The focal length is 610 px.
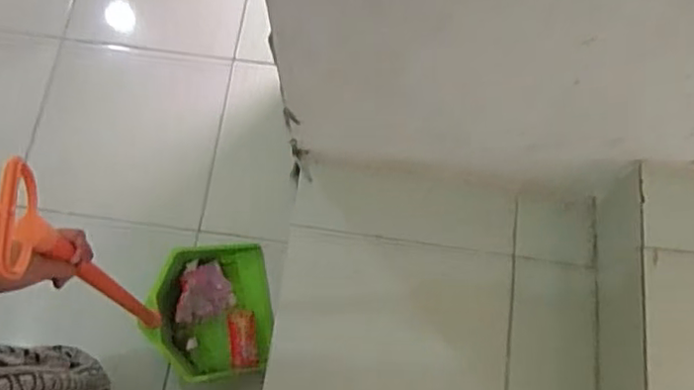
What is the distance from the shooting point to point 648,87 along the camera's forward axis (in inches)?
28.39

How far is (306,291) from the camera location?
1075 millimetres

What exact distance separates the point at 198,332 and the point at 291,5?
0.715m

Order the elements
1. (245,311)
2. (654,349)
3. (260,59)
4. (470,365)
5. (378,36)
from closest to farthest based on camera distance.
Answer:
(378,36) < (654,349) < (470,365) < (245,311) < (260,59)

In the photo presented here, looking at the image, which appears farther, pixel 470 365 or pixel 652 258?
pixel 470 365

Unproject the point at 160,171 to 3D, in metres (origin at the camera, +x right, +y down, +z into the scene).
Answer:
(-0.448, -0.056, 1.468)

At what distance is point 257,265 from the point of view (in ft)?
3.953

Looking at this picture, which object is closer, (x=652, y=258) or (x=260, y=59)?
(x=652, y=258)

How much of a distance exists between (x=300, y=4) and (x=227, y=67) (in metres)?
0.751

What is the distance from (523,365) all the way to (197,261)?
639mm

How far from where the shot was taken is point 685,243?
89.7 cm

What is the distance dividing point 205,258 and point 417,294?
0.434 meters

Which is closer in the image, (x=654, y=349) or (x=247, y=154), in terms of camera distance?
(x=654, y=349)

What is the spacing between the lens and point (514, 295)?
1056mm

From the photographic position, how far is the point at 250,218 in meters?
1.430

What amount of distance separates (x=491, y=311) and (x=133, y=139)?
3.041ft

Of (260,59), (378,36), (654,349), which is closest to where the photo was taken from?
(378,36)

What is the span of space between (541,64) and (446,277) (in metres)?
0.468

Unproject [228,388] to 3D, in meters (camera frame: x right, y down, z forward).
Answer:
(-0.223, 0.365, 1.154)

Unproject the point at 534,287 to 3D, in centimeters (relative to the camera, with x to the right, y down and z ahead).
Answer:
(32.5, 16.0, 106.1)

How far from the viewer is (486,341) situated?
3.405 feet

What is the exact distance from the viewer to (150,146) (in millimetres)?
1467

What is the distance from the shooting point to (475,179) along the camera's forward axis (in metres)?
1.081
